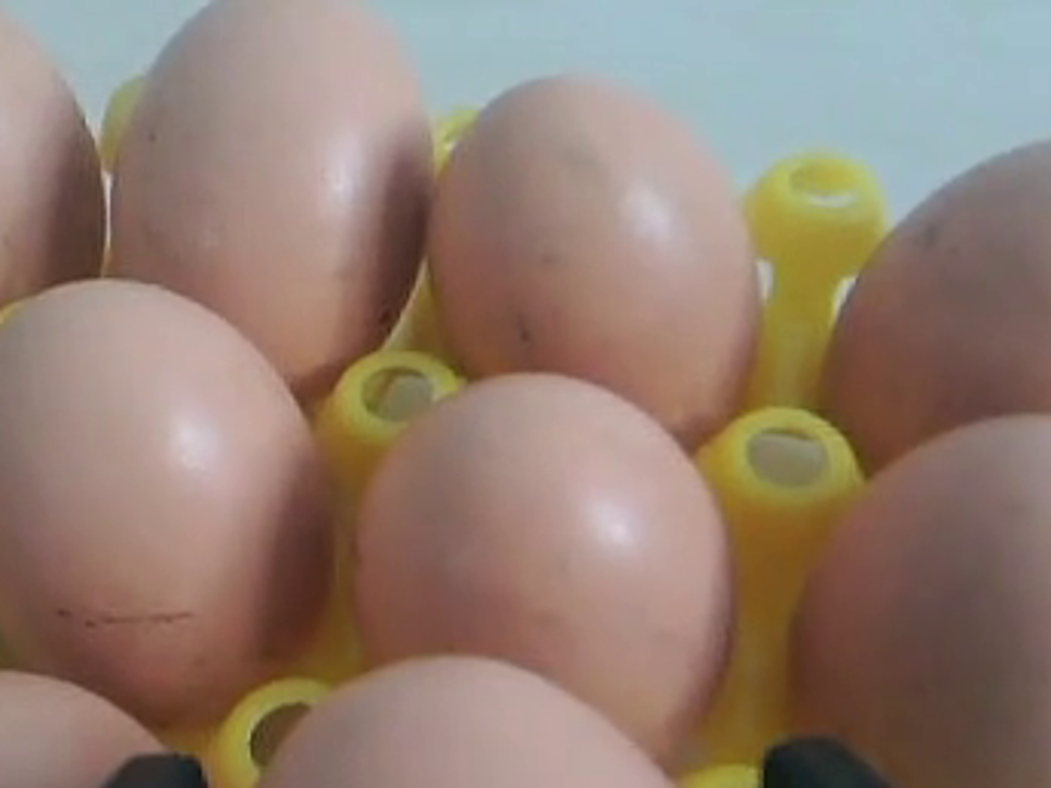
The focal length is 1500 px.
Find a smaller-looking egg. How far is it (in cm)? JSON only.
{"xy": [585, 242], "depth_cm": 17.5}
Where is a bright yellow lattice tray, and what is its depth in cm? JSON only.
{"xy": [783, 471], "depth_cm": 18.1}
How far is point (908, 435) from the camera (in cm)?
18.2
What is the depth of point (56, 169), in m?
0.206
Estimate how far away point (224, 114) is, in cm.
18.7
